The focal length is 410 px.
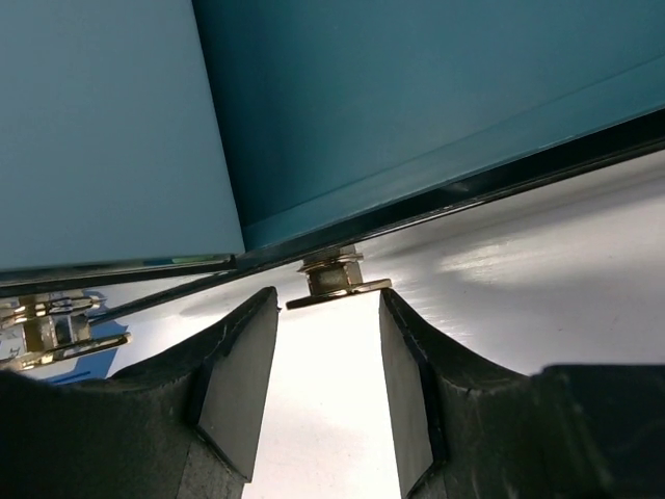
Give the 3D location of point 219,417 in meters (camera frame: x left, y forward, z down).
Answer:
(0.025, 0.083, 0.035)

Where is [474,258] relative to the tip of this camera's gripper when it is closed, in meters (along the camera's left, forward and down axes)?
(-0.059, 0.017, -0.014)

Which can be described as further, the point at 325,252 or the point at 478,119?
the point at 325,252

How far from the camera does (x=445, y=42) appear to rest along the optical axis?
89mm

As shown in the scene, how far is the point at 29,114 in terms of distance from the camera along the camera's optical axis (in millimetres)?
81

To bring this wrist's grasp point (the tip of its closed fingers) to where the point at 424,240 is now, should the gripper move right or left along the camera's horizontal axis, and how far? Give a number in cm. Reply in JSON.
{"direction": "right", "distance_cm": 4.1}

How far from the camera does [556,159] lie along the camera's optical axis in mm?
87

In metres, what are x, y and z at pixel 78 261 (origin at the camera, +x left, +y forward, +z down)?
(0.053, 0.081, 0.003)

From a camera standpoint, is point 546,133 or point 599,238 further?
point 599,238

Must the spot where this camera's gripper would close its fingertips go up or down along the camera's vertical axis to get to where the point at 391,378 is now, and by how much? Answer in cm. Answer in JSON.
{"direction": "down", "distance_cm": 1.9}

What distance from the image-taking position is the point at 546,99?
3.11 inches

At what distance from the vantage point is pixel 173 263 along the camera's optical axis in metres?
0.10

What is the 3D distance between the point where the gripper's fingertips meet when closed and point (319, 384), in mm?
81

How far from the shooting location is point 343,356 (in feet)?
0.66

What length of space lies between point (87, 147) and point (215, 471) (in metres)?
0.07

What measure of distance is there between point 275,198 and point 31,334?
77mm

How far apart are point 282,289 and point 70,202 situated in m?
0.14

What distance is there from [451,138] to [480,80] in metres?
0.01

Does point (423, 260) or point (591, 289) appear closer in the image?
point (591, 289)

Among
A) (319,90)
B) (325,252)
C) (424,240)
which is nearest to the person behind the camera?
(319,90)

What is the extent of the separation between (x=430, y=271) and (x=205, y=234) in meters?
0.10

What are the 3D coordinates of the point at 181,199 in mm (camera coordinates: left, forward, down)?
(41, 104, -12)

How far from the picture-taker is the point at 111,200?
0.09m

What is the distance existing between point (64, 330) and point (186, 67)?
84 millimetres

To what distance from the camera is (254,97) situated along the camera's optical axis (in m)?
0.12

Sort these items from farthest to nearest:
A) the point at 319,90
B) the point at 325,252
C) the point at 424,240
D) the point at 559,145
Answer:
the point at 424,240 > the point at 325,252 > the point at 319,90 > the point at 559,145

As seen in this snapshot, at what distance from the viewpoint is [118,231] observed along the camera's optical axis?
0.292 feet
